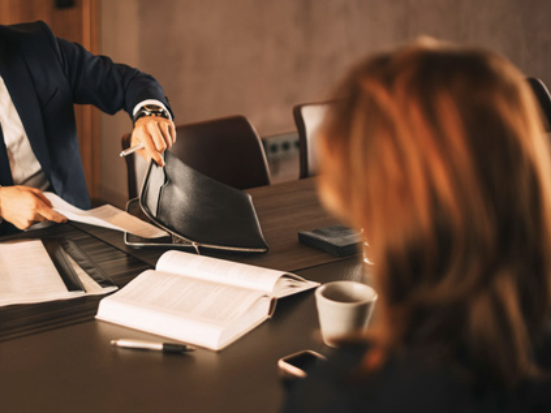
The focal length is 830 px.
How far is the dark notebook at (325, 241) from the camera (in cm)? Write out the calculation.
Opposite edges: (299, 241), (360, 241)
Actual size across the view ≈ 13.8 cm
Size in pixels = 360 − 299 = 61 px
Distance from the camera = focal length × actual size / size in pixels = 830 × 13.8 / 61 = 187.8 cm
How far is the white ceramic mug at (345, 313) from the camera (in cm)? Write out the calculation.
Opposite edges: (333, 281), (333, 346)
Actual size across the view ≈ 10.6 cm
Size in pixels = 346 − 281 = 65 px
Distance from the camera = focal length × actual size / size in pixels = 830 × 10.6 / 65 = 135.4 cm
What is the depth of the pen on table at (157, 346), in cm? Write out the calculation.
Opposite edges: (110, 343), (194, 349)
Actual size across the view ≈ 14.3 cm
Size in pixels = √((194 − 110)² + (349 − 343)²) = 84 px
Distance from the camera = focal length × actual size / size in pixels = 830 × 14.3 / 84 = 141.3 cm
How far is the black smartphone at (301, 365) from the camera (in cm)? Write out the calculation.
Opposite edges: (280, 371), (324, 356)
Actual size across the view ≈ 7.5 cm
Size in pixels = √((324 − 280)² + (371 − 356)²) = 46 px
Distance from the camera = focal length × actual size / size in pixels = 830 × 7.5 / 46 = 135.3 cm
